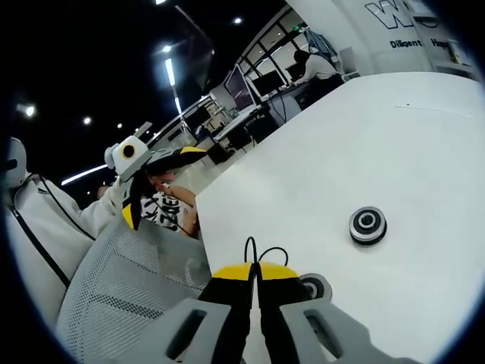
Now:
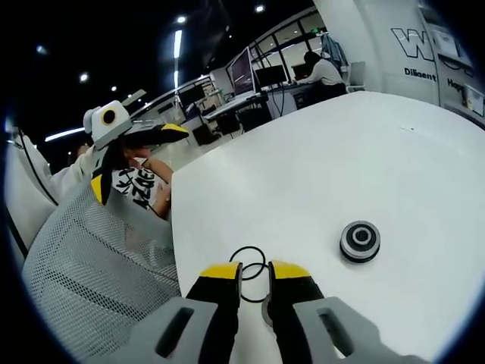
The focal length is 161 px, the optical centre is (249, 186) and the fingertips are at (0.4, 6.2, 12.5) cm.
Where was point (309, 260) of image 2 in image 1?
[324, 250]
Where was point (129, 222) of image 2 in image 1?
[163, 245]
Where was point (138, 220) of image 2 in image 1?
[170, 241]
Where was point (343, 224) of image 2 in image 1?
[350, 213]
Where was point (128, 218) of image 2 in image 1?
[161, 241]
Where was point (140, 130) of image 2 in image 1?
[161, 158]
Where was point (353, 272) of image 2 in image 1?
[364, 254]
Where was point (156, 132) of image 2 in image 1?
[176, 156]
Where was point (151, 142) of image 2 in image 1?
[173, 167]
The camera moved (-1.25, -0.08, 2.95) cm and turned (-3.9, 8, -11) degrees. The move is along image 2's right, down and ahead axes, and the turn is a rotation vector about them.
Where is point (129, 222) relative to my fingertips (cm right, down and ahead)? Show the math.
Match in image 1: (163, 245)
Lens distortion: too large to triangulate
Estimated depth ~ 20.7 cm
Right of the camera ~ -20.0 cm
Down from the camera ~ 6.0 cm
From the fingertips = (right, down, depth) - fingertips = (-20.0, 6.0, 20.7) - (0.4, 6.2, 12.5) = (-20.4, -0.2, 8.2) cm
Between the fingers? no
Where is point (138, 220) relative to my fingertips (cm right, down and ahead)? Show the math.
Match in image 1: (170, 241)
Lens distortion: too large to triangulate
Estimated depth ~ 22.6 cm
Right of the camera ~ -19.5 cm
Down from the camera ~ 5.9 cm
From the fingertips = (right, down, depth) - fingertips = (-19.5, 5.9, 22.6) - (0.4, 6.2, 12.5) = (-19.9, -0.3, 10.1) cm
Between the fingers? no
